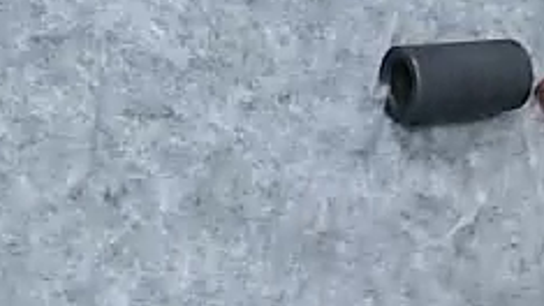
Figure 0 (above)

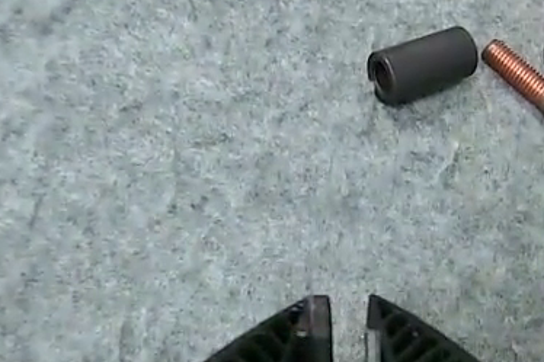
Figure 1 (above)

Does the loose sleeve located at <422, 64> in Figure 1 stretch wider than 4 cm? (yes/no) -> no
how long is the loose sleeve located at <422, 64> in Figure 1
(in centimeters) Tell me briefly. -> It's about 3.9 cm long.
